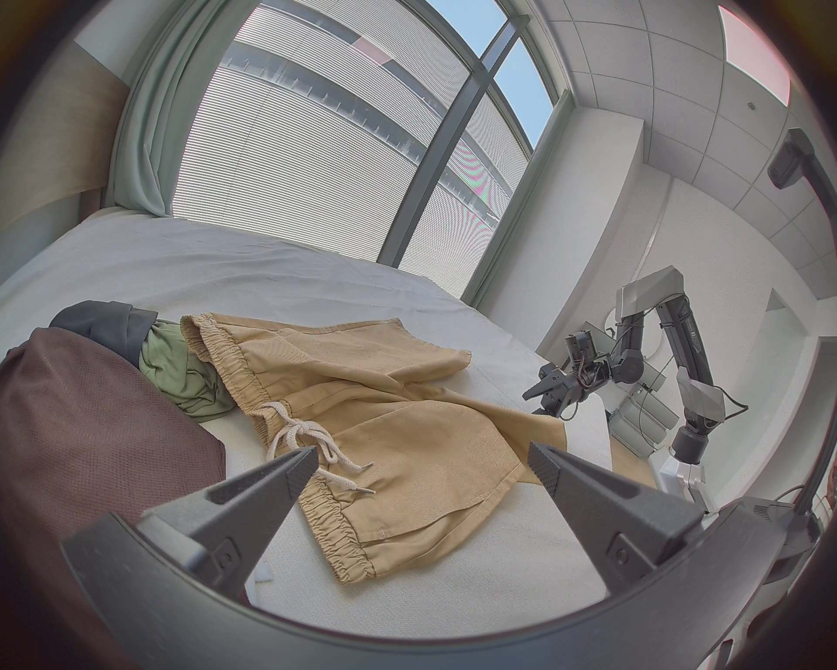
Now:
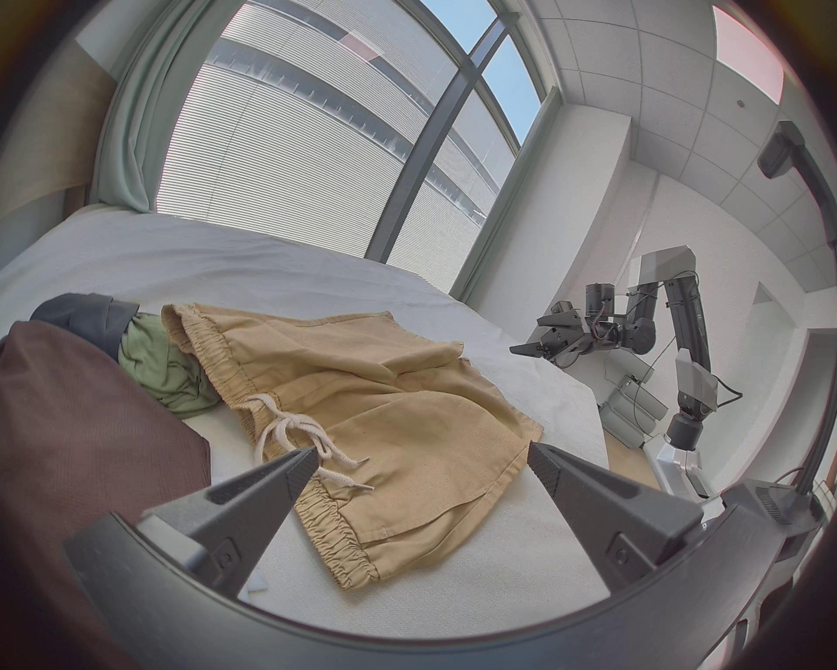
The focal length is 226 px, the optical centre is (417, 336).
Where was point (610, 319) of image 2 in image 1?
moved
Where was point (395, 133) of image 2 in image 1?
[408, 136]
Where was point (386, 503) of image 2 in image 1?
[386, 506]
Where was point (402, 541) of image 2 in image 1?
[399, 542]
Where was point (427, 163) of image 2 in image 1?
[440, 166]
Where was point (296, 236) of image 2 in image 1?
[310, 241]
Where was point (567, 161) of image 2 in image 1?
[579, 165]
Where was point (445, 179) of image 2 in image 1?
[458, 181]
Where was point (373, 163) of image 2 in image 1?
[387, 166]
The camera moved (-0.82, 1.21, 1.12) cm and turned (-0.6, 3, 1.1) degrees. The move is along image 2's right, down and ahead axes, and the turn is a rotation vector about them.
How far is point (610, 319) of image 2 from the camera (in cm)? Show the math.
Same point in image 1: it moved, so can't triangulate
Estimated depth ~ 35.1 cm
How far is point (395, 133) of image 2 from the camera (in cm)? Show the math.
Same point in image 1: (408, 136)
Lens distortion: too large to triangulate
Estimated depth ~ 110.0 cm
